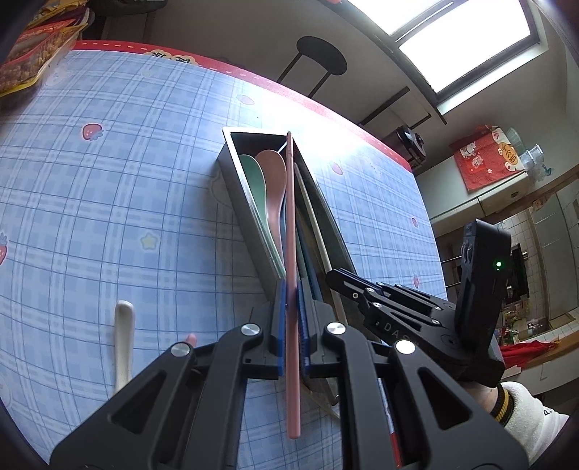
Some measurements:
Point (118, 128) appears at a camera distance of 6.6 inches.
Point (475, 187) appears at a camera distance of 48.8 inches.
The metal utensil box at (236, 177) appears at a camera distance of 7.9 inches.
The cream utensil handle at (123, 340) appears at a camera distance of 4.5 inches.
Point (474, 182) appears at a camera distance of 49.0 inches.
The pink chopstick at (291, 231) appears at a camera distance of 6.2 inches.
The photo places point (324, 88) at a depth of 42.4 inches.
